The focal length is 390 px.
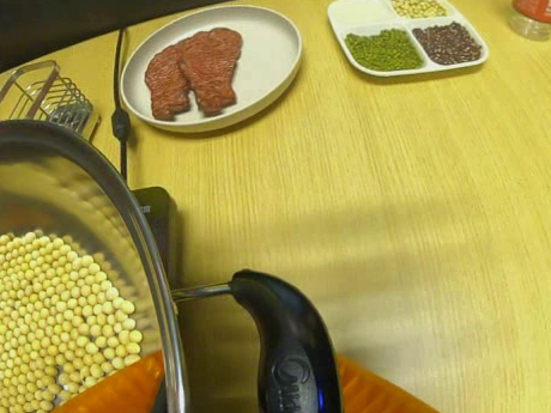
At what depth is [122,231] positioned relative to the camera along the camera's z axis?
165 mm

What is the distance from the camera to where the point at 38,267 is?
19.5 centimetres

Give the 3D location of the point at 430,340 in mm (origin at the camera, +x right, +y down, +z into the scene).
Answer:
(102, 98, 221)

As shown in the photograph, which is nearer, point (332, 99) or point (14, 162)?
point (14, 162)

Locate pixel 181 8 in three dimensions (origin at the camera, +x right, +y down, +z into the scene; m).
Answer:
(-0.124, -0.312, 0.455)

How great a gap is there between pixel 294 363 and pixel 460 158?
0.237m

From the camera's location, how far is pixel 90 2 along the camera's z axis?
1.350 ft

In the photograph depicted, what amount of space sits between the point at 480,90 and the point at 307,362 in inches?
12.48

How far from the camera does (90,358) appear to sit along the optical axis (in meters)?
0.164

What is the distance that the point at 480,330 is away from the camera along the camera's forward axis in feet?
0.708

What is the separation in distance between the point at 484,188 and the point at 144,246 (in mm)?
247

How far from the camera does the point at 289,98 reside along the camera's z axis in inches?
13.27

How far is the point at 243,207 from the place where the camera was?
0.956 feet

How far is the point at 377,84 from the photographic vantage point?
32.7 centimetres

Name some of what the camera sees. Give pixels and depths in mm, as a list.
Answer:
- light wooden table (484, 210): 251 mm

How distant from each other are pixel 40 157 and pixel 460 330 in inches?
10.84

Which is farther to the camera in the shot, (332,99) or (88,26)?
(88,26)

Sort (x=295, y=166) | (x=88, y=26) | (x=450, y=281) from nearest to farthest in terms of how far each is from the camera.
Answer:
(x=450, y=281), (x=295, y=166), (x=88, y=26)
